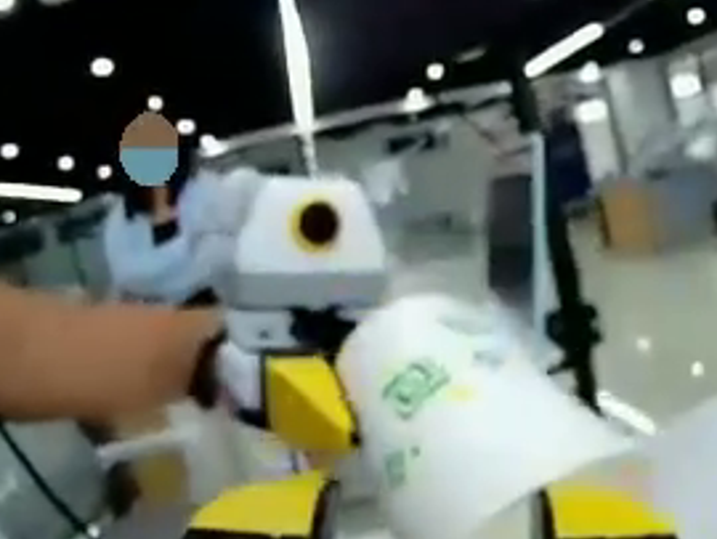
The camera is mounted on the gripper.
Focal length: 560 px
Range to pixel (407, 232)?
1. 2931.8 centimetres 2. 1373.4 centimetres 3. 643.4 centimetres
3
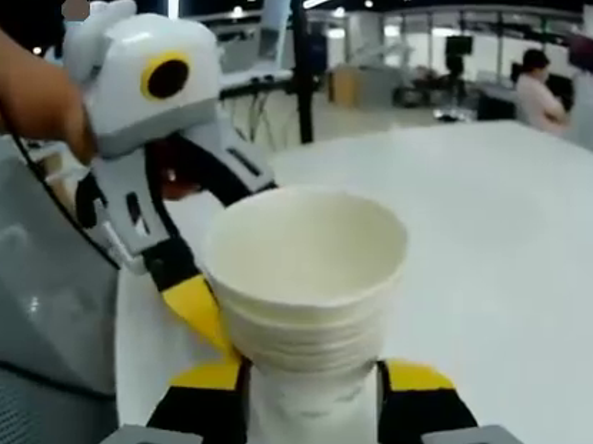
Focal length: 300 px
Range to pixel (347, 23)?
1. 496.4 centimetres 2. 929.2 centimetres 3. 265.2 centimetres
1
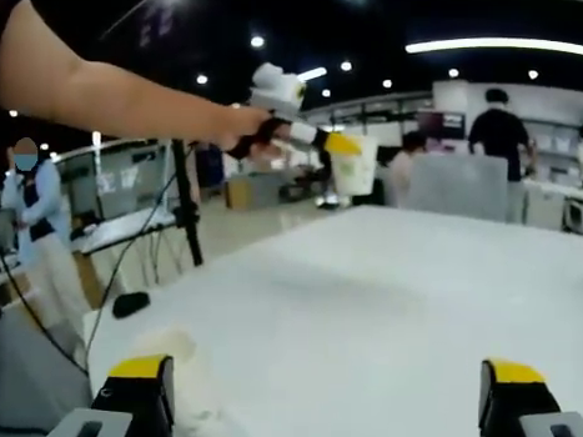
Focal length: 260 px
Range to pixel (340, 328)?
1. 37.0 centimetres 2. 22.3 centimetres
1
